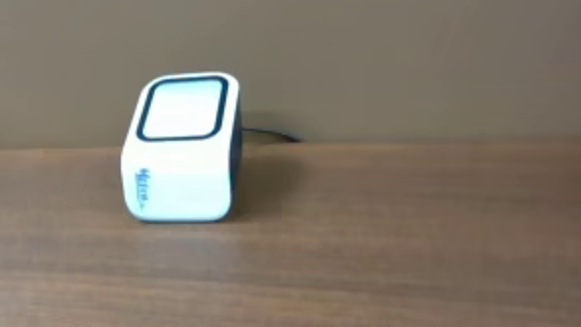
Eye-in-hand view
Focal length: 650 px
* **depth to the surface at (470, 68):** 60 centimetres
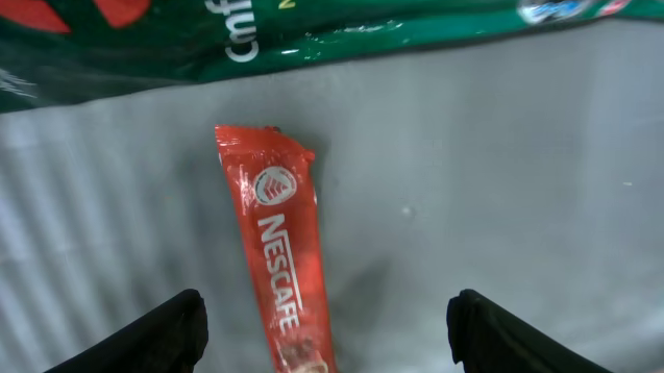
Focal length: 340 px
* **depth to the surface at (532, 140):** 14 centimetres
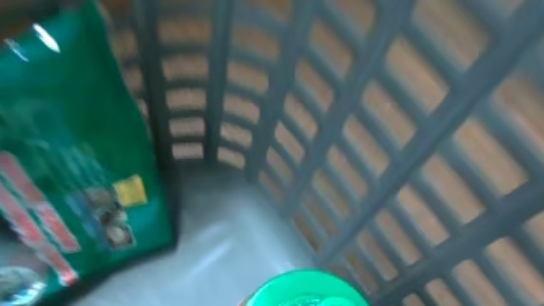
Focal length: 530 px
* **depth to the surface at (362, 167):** 22 centimetres
